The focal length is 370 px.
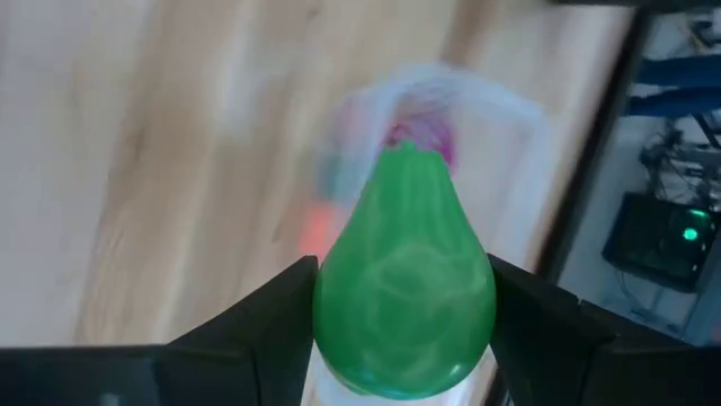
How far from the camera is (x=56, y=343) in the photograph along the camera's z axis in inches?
7.21

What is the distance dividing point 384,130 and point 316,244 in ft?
0.296

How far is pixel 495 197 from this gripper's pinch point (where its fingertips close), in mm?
253

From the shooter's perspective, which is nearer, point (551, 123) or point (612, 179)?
point (551, 123)

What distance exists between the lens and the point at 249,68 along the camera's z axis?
0.196m

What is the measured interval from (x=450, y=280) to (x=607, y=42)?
1.321ft

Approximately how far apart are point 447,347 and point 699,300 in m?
3.250

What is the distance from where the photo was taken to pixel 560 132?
0.361 m

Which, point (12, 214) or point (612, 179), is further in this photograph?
point (612, 179)

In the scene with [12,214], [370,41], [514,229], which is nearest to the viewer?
[12,214]

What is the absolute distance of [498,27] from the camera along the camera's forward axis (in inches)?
11.11

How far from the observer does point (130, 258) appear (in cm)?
19.0

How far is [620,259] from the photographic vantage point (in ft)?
8.030

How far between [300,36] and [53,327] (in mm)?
197

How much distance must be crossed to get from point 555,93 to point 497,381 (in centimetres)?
32.5

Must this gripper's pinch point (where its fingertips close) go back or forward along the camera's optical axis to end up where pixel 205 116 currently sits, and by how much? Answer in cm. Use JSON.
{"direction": "forward", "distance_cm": 8.2}

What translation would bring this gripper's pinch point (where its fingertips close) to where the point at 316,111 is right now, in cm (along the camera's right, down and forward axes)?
(-3.8, -7.5, 11.4)

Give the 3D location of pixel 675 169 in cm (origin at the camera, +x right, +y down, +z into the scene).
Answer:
(218.9, -24.6, 253.1)

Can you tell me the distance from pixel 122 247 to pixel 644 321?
11.562 feet

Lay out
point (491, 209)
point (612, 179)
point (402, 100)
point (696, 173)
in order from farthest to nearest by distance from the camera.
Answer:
point (696, 173)
point (612, 179)
point (491, 209)
point (402, 100)

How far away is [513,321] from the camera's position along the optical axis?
0.082m

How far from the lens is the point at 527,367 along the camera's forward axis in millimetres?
77

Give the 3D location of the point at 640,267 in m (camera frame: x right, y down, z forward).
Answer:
(1.805, 0.407, 2.350)

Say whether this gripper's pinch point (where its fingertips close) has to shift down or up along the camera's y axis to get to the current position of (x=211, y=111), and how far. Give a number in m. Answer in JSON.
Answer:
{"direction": "up", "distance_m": 0.068}

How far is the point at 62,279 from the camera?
6.97 inches

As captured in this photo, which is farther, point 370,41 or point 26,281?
point 370,41

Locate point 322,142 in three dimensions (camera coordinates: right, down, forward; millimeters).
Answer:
(-25, -39, 230)
